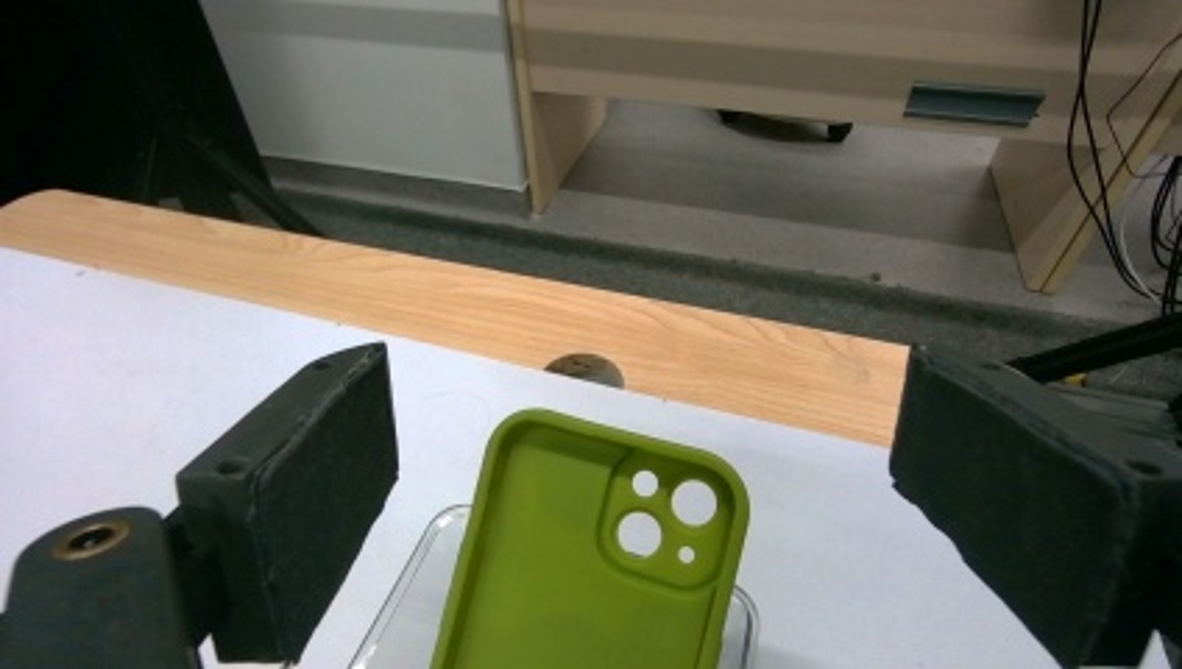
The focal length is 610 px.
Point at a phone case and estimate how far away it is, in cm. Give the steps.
Location: (592, 581)
Opposite edges: (465, 534), (729, 591)
Span in the image = √((729 − 465)² + (591 − 534)²) = 270 px
True span ≈ 7.5 cm
Distance from the camera = focal length × true span ÷ span in the image = 610 × 7.5 ÷ 270 = 16.9 cm
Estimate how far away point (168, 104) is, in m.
1.269
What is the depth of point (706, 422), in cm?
30.2
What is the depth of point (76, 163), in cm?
124.4
